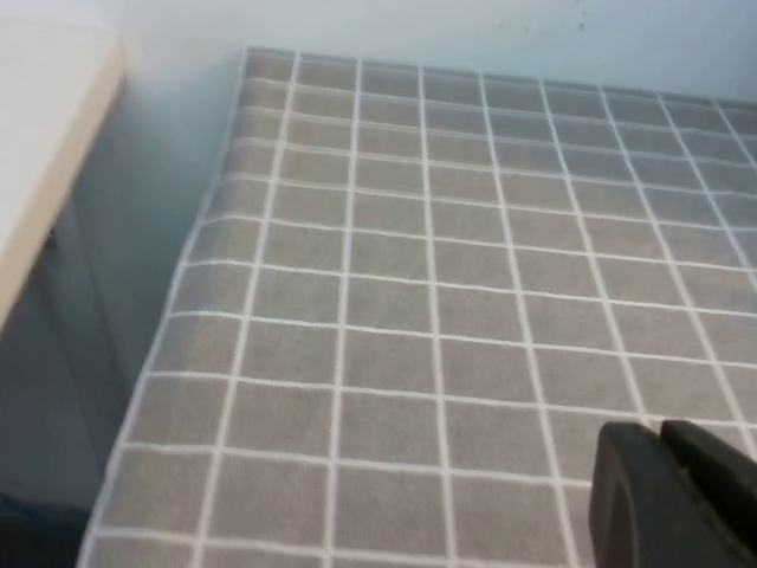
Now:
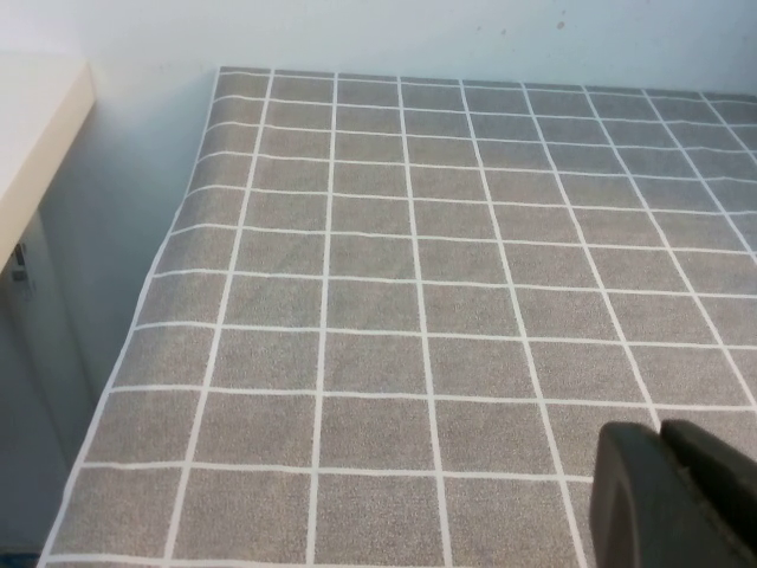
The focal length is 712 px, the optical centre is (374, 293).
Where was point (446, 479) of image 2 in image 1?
[452, 476]
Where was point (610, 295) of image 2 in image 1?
[613, 306]
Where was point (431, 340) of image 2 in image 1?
[442, 342]
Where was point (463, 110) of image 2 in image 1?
[481, 106]
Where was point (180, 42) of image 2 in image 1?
[210, 22]
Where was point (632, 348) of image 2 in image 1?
[630, 359]
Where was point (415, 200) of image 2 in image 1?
[432, 200]
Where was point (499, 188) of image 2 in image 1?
[513, 192]
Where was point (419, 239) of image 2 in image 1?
[434, 240]
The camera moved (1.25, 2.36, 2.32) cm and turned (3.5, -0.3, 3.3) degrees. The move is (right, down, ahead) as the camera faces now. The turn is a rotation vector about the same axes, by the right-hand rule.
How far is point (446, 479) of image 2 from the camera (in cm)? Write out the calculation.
Same point in image 1: (452, 476)
Lens distortion: small
Corrected for the turn = (452, 476) rotated by (-3.5, 0.3, -3.3) degrees = (469, 518)
Disparity in y = 518 - 479 = 39 px
Pixels from centre = 518 - 293 = 225 px
Depth = (focal length * move down - pixels from centre * move ahead) / disparity = (712 * 2.36 - 225 * 2.32) / 39 = (1680.32 - 522) / 39 = 1158.32 / 39 = 29.7 cm
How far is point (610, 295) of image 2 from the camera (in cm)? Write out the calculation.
Same point in image 1: (613, 306)
Lens distortion: small
Corrected for the turn = (613, 306) rotated by (-3.5, 0.3, -3.3) degrees = (619, 336)
Disparity in y = 336 - 295 = 41 px
Pixels from centre = 336 - 293 = 43 px
Depth = (focal length * move down - pixels from centre * move ahead) / disparity = (712 * 2.36 - 43 * 2.32) / 41 = (1680.32 - 99.76) / 41 = 1580.56 / 41 = 38.6 cm
